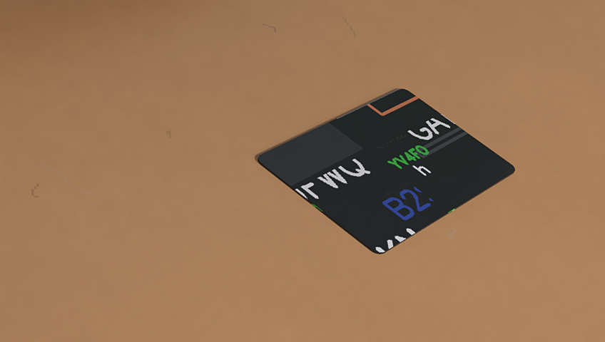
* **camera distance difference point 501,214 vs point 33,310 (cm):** 10.1
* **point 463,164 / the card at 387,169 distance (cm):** 3.2
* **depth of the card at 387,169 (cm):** 48.1
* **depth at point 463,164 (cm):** 49.7
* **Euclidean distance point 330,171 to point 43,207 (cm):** 10.2
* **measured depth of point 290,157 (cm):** 46.9
